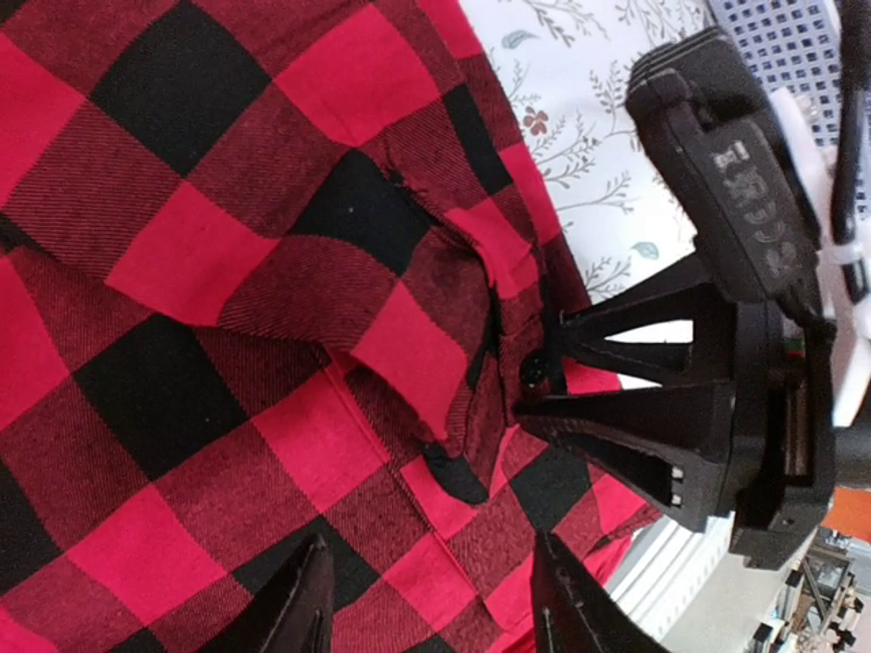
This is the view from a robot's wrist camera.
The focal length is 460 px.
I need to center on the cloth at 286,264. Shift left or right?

Left.

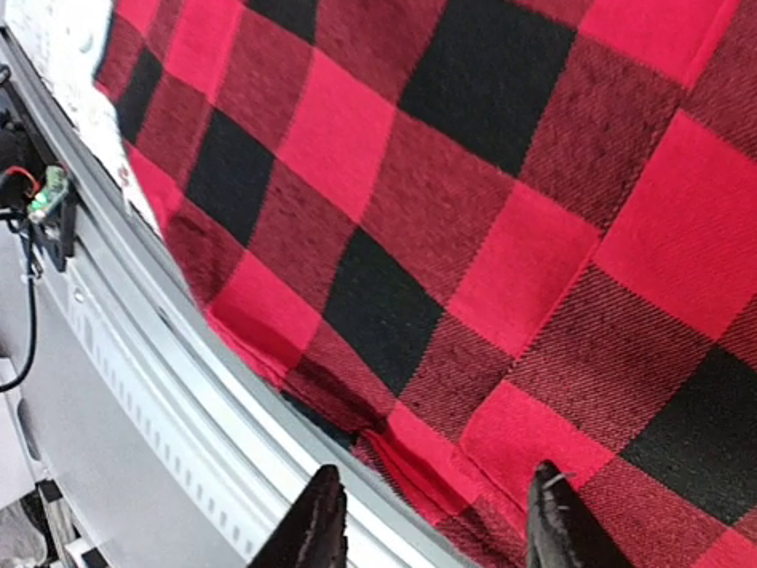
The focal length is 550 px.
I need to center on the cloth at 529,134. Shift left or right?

Right.

